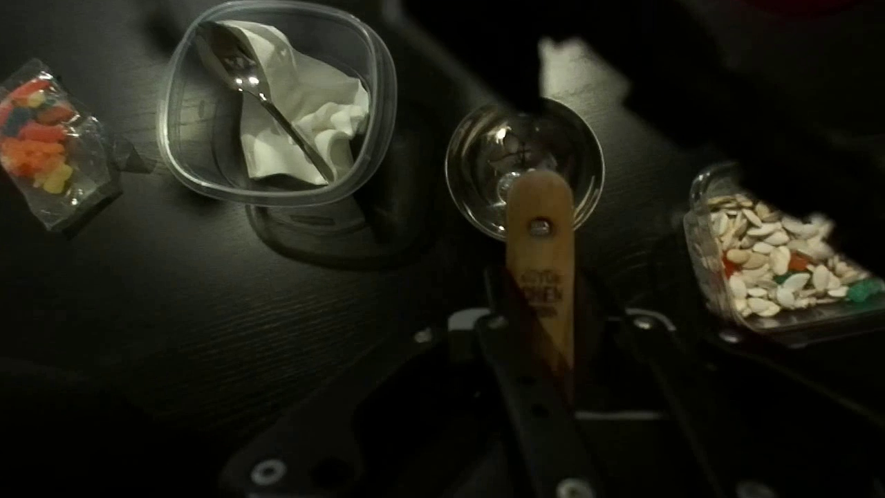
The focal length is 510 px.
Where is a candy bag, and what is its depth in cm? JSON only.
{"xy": [42, 145], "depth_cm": 43.8}
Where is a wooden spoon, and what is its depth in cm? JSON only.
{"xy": [543, 252], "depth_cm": 15.0}
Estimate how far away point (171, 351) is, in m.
0.43
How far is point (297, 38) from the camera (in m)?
0.41
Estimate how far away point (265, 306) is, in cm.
43.4
